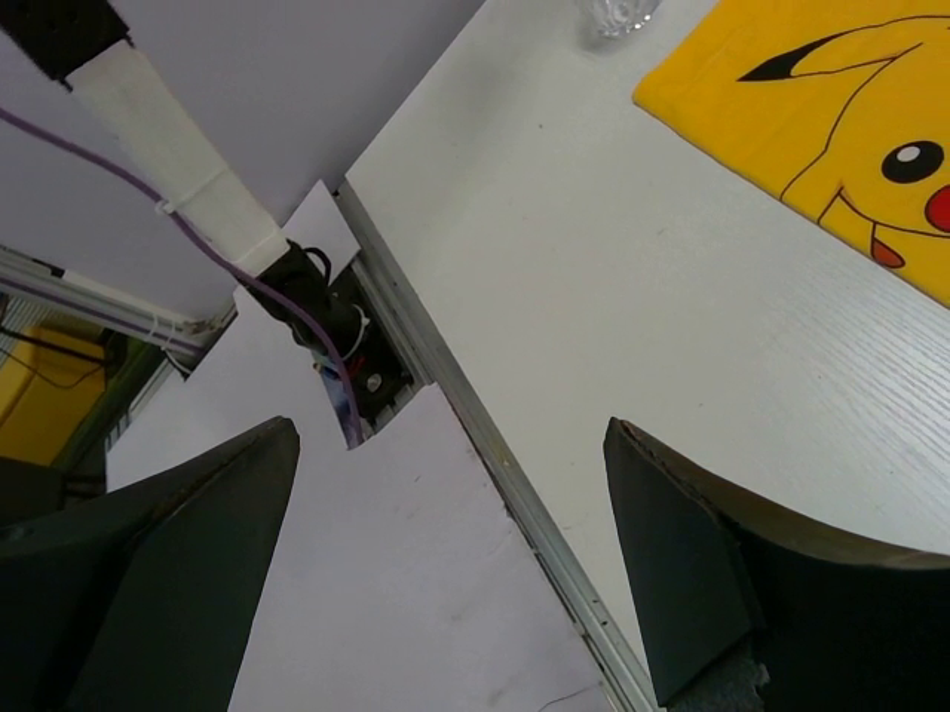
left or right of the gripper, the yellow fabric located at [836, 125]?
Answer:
right
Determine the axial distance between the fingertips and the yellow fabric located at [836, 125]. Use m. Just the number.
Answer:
0.292
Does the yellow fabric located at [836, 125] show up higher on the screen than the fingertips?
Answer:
yes
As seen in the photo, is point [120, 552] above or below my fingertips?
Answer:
below
